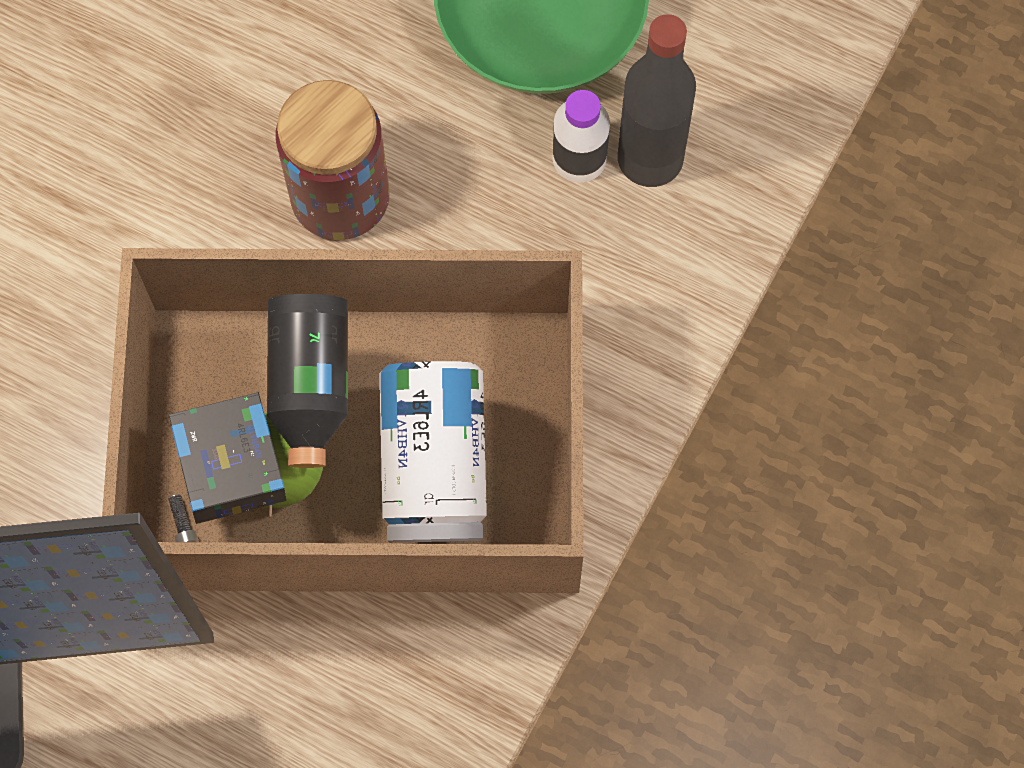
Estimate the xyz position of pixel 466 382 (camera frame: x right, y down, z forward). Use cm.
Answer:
(-3.7, -0.1, 169.3)

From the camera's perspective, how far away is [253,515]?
5.835ft

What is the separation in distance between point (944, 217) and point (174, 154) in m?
1.138

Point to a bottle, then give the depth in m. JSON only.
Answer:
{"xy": [307, 372], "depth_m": 1.677}

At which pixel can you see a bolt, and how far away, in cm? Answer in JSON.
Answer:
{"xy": [181, 520], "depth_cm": 176.2}

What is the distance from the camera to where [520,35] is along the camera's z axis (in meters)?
1.930

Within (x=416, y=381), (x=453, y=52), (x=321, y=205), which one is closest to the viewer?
(x=416, y=381)

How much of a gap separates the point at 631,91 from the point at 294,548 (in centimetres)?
47.2

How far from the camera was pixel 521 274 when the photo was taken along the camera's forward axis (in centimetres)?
175.7

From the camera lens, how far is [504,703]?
1.727 meters

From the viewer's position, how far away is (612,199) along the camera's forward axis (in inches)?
73.97

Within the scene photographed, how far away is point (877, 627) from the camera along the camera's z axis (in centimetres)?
247.5

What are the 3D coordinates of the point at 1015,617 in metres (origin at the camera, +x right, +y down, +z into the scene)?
(0.595, 0.276, 2.479)

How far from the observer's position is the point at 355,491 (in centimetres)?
178.5

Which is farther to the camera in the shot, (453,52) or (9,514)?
(453,52)

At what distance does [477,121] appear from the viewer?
6.250 feet

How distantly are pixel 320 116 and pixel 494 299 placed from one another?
21.8cm

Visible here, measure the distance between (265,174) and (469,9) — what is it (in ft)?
0.799

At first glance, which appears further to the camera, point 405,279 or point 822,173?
point 822,173
